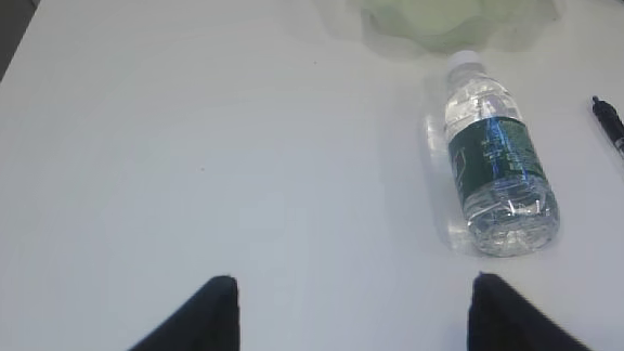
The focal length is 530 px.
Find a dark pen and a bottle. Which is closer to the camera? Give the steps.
Dark pen: pixel (605, 112), depth ≈ 45.2 cm
Bottle: pixel (506, 195), depth ≈ 34.5 cm
Comparison: 34.5 < 45.2
Closer: bottle
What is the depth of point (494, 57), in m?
0.512
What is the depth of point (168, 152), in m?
0.446
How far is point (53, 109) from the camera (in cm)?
48.2
